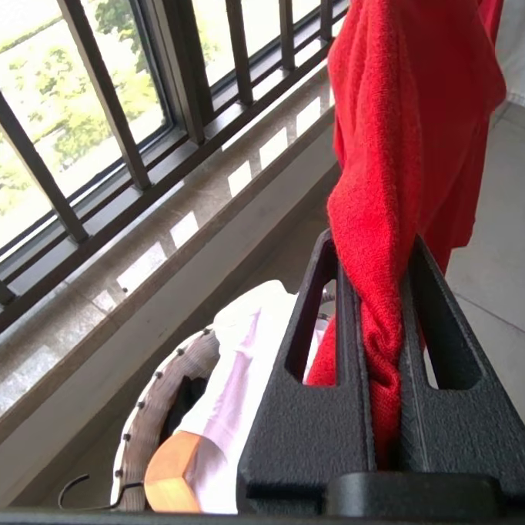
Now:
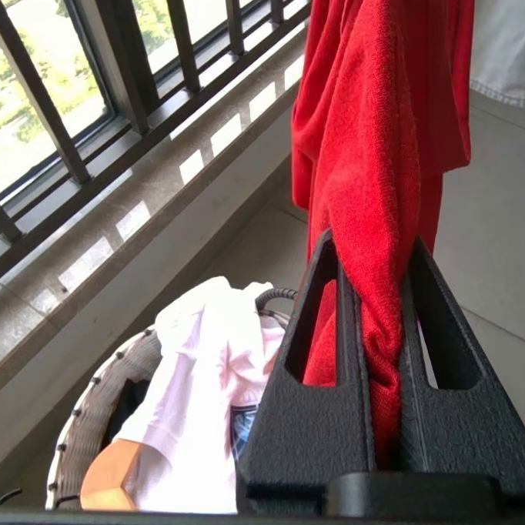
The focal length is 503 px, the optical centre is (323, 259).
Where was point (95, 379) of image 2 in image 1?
[157, 373]
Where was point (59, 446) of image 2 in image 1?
[124, 436]
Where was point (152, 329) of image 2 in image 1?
[210, 329]
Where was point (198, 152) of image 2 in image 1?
[247, 163]
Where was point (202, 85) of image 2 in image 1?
[255, 98]
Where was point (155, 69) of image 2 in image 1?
[212, 81]
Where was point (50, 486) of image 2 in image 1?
[116, 473]
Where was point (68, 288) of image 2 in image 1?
[129, 288]
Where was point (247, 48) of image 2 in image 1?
[297, 63]
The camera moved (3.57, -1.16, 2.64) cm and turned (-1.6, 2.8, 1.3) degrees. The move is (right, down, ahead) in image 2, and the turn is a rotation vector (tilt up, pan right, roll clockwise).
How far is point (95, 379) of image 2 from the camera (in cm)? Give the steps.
Same point in image 1: (157, 373)
Lens distortion: small
Without the rotation = (157, 373) rotated by (1.6, -2.8, -1.3) degrees = (133, 364)
Disparity in x = 133 − 95 = 38 px
Pixels from centre = 133 − 323 = -190 px
Depth = (focal length × move right − pixels from centre × move ahead) / disparity = (503 × 3.57 − (-190) × 2.64) / 38 = (1795.71 − (-501.6)) / 38 = 2297.31 / 38 = 60.5 cm
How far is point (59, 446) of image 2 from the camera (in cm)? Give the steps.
Same point in image 1: (124, 436)
Lens distortion: small
Without the rotation = (124, 436) rotated by (1.6, -2.8, -1.3) degrees = (101, 429)
Disparity in x = 101 − 59 = 42 px
Pixels from centre = 101 − 323 = -222 px
Depth = (focal length × move right − pixels from centre × move ahead) / disparity = (503 × 3.57 − (-222) × 2.64) / 42 = (1795.71 − (-586.08)) / 42 = 2381.79 / 42 = 56.7 cm
